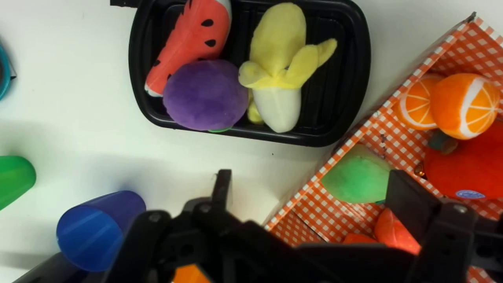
Question: A crop window is centered on the purple plushie seen at 206,94. To re-center it on the red plushie seen at 460,168, which way should it slide, left or right?
Answer: Right.

Question: Spin the picture half a turn in its own plane. Which side of the watermelon plushie seen at 202,29 is the green plushie seen at 355,175 on then, right or left?
Answer: Left.

Question: If the image is cropped to the columns between its right edge and the purple plushie seen at 206,94's center, is the green plushie seen at 355,175's center inside the crop?
Answer: Yes.

Question: On a mirror-reversed display of this view, which side of the watermelon plushie seen at 202,29 would the red plushie seen at 460,168 show up on, right or left?
Answer: Left.

